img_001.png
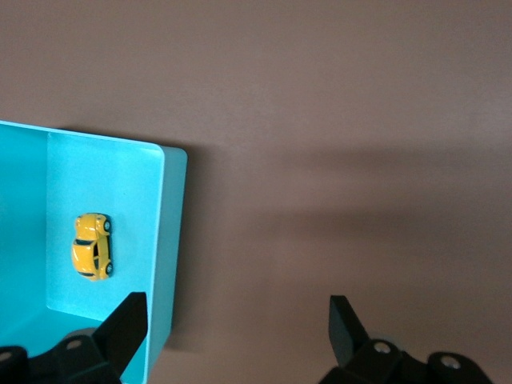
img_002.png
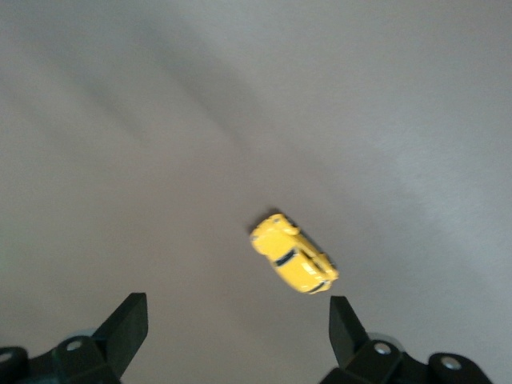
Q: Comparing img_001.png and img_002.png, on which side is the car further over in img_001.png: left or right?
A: Left.
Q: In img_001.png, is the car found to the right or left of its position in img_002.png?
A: Left.
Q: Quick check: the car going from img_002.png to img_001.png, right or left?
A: Left.
